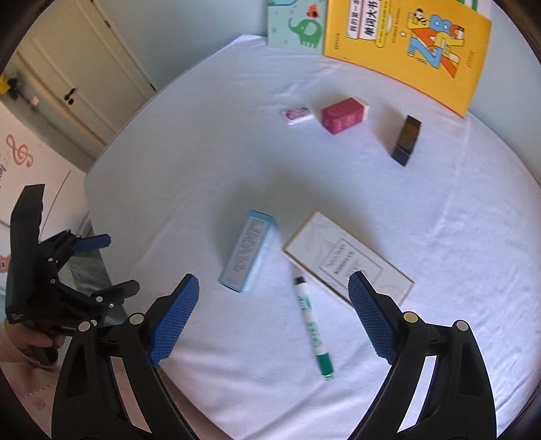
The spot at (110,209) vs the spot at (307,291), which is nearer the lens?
The spot at (307,291).

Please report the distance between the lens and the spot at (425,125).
9.4 inches.

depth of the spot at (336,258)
6.3 inches.

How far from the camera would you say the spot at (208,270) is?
9.0 inches.

